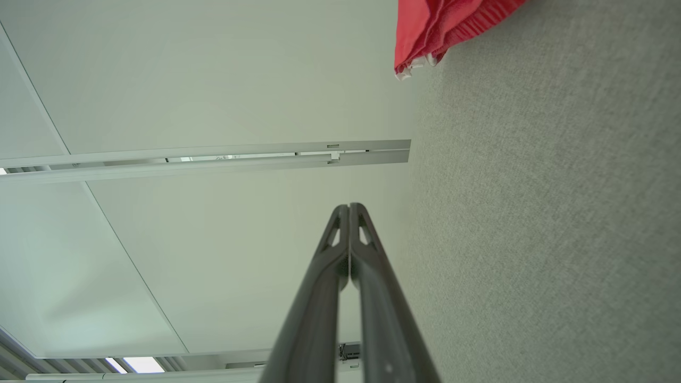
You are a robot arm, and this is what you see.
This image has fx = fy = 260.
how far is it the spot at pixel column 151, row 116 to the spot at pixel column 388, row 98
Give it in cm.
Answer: about 64.1 centimeters
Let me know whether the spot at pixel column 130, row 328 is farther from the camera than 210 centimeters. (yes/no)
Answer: no
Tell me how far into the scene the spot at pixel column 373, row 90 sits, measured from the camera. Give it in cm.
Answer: about 68.9 centimeters
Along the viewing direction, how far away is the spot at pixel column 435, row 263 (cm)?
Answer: about 31.5 centimeters
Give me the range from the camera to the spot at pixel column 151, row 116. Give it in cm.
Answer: about 69.3 centimeters
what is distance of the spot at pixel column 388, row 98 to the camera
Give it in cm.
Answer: about 70.1 centimeters
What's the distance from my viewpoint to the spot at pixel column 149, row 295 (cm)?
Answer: about 98.5 centimeters
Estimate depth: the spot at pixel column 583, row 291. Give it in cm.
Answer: about 13.1 centimeters
